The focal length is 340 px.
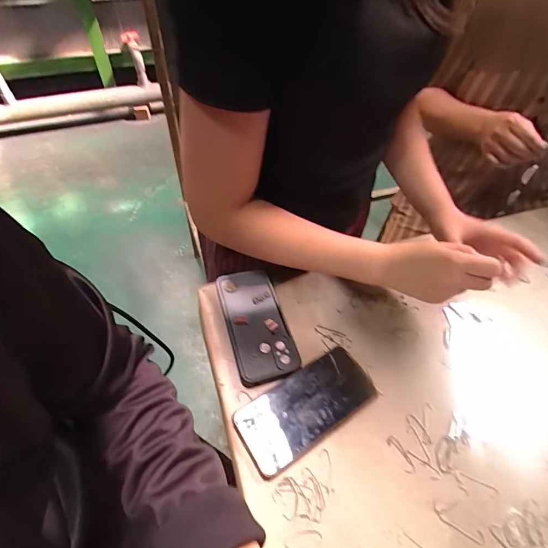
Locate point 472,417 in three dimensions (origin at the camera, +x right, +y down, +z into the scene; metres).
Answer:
(0.240, 0.174, 0.413)

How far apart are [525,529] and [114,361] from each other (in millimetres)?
430

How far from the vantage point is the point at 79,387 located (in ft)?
0.78

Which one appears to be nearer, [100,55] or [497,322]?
[497,322]

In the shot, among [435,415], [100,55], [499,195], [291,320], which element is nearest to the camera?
[435,415]

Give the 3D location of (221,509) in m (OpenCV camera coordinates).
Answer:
(-0.034, 0.153, 0.222)

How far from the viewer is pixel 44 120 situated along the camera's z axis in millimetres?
2135

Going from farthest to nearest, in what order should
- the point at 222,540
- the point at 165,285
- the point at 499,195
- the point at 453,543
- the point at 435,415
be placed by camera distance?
1. the point at 165,285
2. the point at 499,195
3. the point at 435,415
4. the point at 453,543
5. the point at 222,540

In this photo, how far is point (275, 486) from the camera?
358mm

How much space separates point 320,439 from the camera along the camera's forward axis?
382 millimetres

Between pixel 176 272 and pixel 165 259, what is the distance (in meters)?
0.10

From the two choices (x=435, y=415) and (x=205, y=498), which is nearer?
(x=205, y=498)

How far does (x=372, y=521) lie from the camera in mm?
344

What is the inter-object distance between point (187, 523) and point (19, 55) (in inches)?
99.62

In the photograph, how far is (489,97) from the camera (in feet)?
2.26

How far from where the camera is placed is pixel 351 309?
0.50 m

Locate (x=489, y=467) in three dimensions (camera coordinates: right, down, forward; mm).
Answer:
(239, 215, 378)

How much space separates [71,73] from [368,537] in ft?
9.46

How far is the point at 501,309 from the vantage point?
1.703 ft

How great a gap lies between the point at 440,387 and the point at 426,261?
0.18 meters

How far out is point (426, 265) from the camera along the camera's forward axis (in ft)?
1.16

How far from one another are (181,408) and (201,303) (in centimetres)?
22.4
